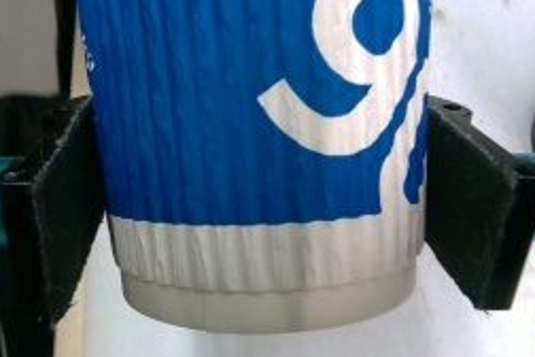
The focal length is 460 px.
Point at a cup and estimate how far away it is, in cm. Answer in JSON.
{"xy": [253, 88], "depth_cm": 7.1}
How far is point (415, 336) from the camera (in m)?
0.183
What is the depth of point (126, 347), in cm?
18.3
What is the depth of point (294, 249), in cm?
7.5
